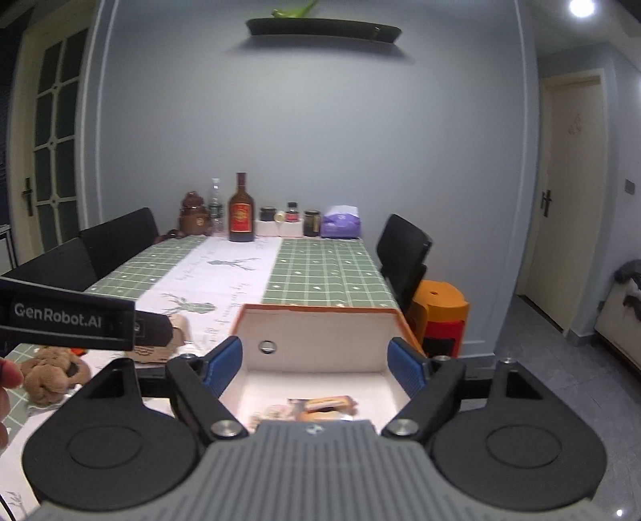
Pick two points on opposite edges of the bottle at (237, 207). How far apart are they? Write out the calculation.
Actual size: about 9.4 cm
Opposite edges: (228, 207), (254, 207)
Apparent size = 254 - 228 = 26 px
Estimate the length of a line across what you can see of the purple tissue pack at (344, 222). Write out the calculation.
Actual size: about 15.1 cm
Opposite edges: (321, 222), (360, 222)
Apparent size = 360 - 321 = 39 px
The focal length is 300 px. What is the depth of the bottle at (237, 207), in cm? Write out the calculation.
Depth = focal length * actual size / apparent size = 300 * 9.4 / 26 = 108.5 cm
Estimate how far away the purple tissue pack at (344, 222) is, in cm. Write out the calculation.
Depth = focal length * actual size / apparent size = 300 * 15.1 / 39 = 116.2 cm
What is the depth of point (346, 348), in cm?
42.4
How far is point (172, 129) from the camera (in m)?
1.070
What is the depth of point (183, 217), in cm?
110.1
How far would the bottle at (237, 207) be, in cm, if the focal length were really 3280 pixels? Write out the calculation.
Depth = focal length * actual size / apparent size = 3280 * 9.4 / 26 = 1185.8 cm
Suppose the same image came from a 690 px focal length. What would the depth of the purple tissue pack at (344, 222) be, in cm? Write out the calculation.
Depth = focal length * actual size / apparent size = 690 * 15.1 / 39 = 267.2 cm
